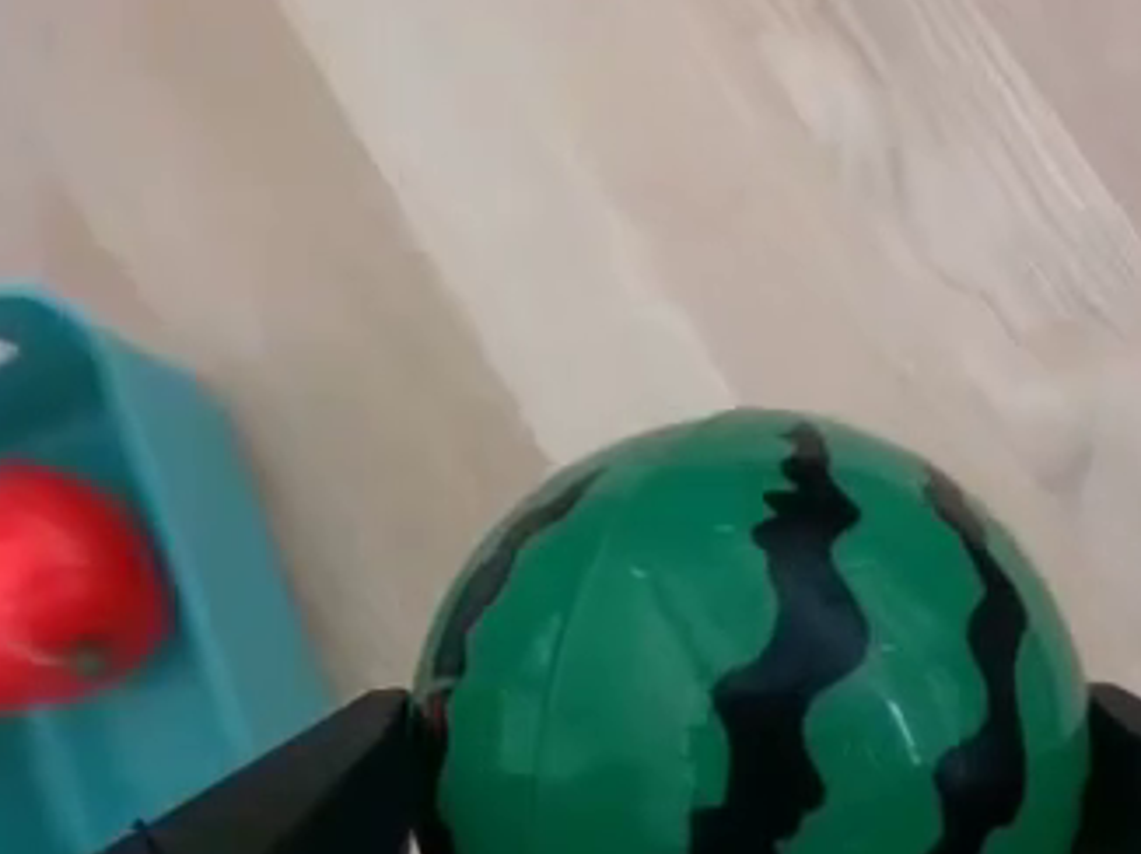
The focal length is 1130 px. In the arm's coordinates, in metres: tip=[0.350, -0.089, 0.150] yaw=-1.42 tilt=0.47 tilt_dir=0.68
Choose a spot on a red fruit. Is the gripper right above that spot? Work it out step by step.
Red fruit: at (36, 603)
Spot straight below the gripper: (737, 731)
Error right in the picture ≈ -0.173 m
Error up in the picture ≈ 0.009 m
Picture right, in the arm's axes = (cos(yaw), sin(yaw)) = (cos(-1.42), sin(-1.42)) = (0.150, -0.989)
Picture up, in the arm's axes = (-sin(yaw), cos(yaw)) = (0.989, 0.150)
Move = error right × picture right + error up × picture up = -0.173 × (0.150, -0.989) + 0.009 × (0.989, 0.150) = (-0.017, 0.172) m
New position = tip + move = (0.350, -0.089) + (-0.017, 0.172) = (0.333, 0.083) m
Distance to move = √((-0.017)² + 0.172²) = 0.173 m
Lined up (within 0.02 m)? 0.173 ≥ 0.02, so no
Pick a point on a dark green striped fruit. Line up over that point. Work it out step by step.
Dark green striped fruit: at (750, 677)
Spot straight below the gripper: (737, 731)
Error right in the picture ≈ 0.005 m
Error up in the picture ≈ 0.008 m
Picture right, in the arm's axes = (cos(yaw), sin(yaw)) = (cos(-1.42), sin(-1.42)) = (0.150, -0.989)
Picture up, in the arm's axes = (-sin(yaw), cos(yaw)) = (0.989, 0.150)
Move = error right × picture right + error up × picture up = 0.005 × (0.150, -0.989) + 0.008 × (0.989, 0.150) = (0.009, -0.004) m
New position = tip + move = (0.350, -0.089) + (0.009, -0.004) = (0.359, -0.093) m
Distance to move = √(0.009² + (-0.004)²) = 0.010 m
Lined up before moving (within 0.02 m)? 0.010 < 0.02, so yes
